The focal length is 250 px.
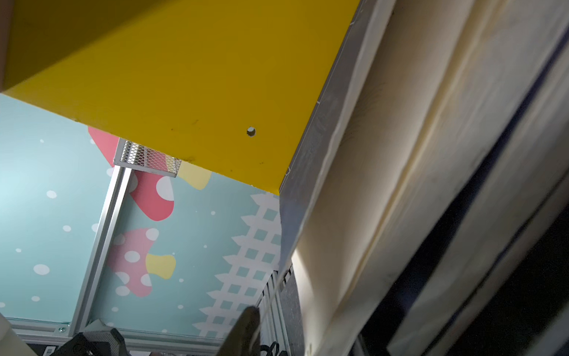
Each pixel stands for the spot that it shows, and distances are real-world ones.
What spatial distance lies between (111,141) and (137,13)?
0.452 m

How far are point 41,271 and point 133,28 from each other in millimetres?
692

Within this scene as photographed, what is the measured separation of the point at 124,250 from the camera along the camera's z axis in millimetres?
604

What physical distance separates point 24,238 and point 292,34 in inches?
27.66

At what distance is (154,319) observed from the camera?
698mm

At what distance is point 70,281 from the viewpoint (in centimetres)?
61.0

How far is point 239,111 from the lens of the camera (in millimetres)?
169

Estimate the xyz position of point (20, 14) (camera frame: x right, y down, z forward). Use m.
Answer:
(-0.129, -0.075, 0.134)

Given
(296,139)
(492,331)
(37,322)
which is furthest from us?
(37,322)

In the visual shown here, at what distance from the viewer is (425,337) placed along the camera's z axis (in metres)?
0.077

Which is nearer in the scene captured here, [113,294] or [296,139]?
[296,139]

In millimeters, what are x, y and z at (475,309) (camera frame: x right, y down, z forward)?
(62, 40, 75)

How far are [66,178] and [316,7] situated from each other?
1.949 ft

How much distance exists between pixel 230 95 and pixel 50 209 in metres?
0.592

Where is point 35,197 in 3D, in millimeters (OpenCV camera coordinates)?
(-491, 36, 531)

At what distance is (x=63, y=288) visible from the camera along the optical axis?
0.614 meters

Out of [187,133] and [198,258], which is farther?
[198,258]

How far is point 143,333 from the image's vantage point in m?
0.705

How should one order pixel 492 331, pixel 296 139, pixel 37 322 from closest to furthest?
pixel 492 331 → pixel 296 139 → pixel 37 322

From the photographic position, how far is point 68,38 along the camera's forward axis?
14.1 cm

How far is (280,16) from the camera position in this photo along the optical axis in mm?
153

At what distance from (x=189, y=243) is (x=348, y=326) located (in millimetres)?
620

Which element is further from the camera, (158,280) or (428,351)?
(158,280)
